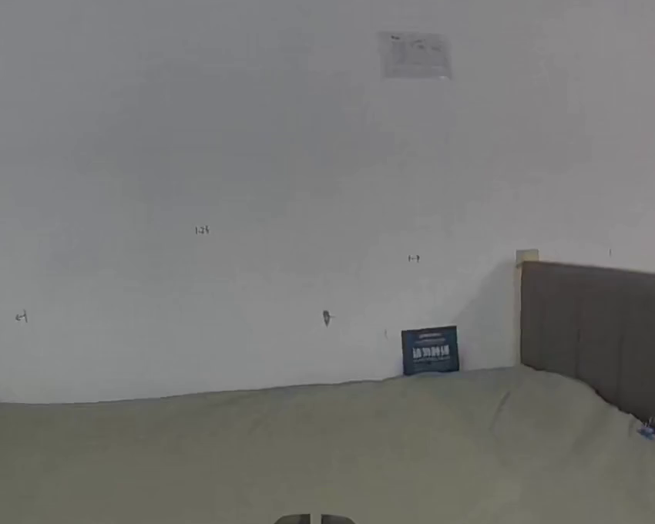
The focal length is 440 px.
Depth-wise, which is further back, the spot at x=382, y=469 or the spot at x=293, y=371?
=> the spot at x=293, y=371
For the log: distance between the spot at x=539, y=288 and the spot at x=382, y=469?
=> 0.72 metres
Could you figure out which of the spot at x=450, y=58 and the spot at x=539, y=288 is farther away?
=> the spot at x=450, y=58
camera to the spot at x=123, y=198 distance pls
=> 1.20 metres
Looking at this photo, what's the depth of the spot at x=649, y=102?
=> 1.36 metres
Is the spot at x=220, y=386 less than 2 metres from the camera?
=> yes
